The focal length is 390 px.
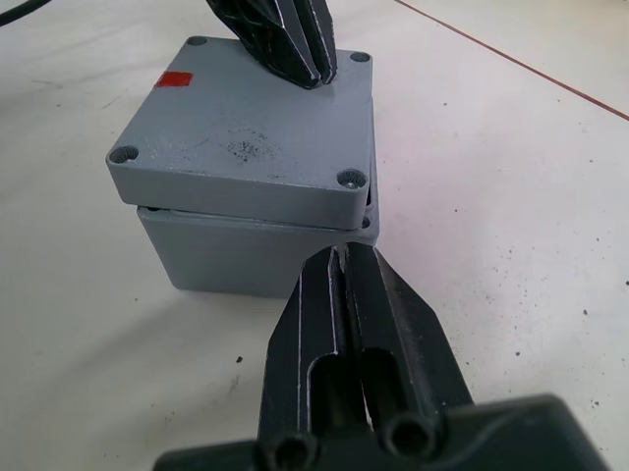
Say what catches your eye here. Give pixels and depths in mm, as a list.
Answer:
- box [257,250]: 114 mm
- lid [247,129]: 108 mm

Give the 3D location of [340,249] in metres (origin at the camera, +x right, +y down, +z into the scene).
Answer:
(0.007, 0.005, 0.107)

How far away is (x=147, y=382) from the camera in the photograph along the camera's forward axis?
0.124 meters

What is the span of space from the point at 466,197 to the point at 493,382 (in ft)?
0.279

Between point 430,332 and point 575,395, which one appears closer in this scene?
point 430,332

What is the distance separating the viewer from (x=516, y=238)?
6.63 inches

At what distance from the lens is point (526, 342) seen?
137mm

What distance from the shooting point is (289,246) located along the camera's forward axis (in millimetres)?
111

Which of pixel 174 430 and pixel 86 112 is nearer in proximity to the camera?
pixel 174 430

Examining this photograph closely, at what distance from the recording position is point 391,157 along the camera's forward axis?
187 millimetres

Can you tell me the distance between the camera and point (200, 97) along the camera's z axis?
116mm

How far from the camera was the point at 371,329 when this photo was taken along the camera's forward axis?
0.065 meters

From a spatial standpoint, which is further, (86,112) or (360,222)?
(86,112)

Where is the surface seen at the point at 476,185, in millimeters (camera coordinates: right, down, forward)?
(77, -23, 185)

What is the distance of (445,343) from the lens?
65mm

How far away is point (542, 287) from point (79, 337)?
0.176 meters

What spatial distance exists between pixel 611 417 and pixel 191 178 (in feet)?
0.499

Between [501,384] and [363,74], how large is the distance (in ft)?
0.380
